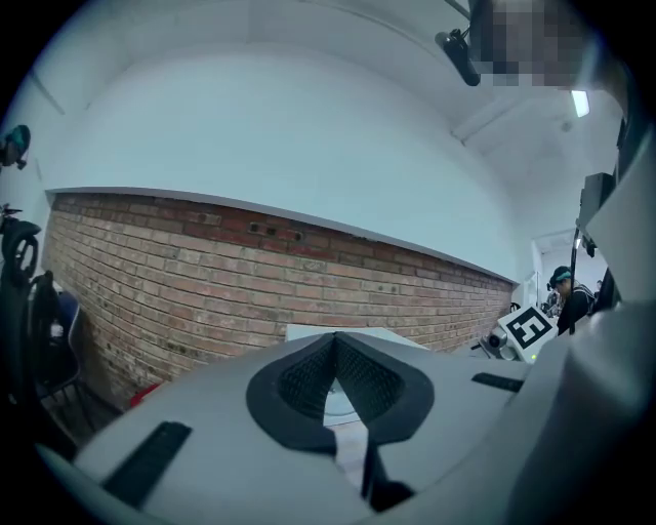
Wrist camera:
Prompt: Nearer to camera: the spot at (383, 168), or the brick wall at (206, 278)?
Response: the brick wall at (206, 278)

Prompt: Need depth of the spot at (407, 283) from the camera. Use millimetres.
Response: 826 millimetres

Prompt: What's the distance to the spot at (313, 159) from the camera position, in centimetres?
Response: 59.0 centimetres

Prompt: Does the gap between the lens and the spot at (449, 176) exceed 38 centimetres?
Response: yes

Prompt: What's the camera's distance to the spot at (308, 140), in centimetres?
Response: 59.3 centimetres

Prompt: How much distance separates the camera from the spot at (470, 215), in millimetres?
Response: 963 millimetres

